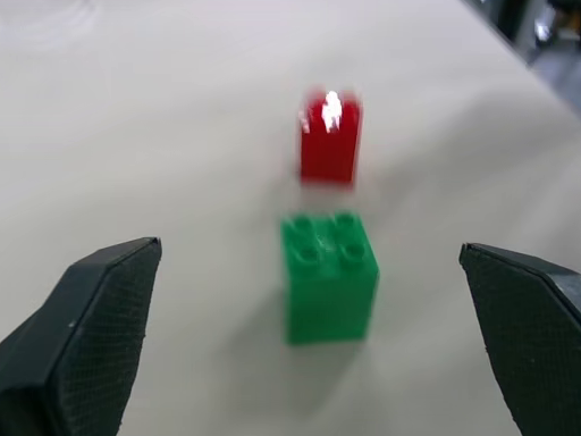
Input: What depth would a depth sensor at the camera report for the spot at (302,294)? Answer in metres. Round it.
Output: 0.16 metres
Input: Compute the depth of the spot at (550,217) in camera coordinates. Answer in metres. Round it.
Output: 0.24 metres
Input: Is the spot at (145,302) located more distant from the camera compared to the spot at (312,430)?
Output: No
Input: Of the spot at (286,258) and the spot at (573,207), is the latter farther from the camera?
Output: Yes
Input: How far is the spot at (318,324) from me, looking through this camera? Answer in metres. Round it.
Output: 0.17 metres
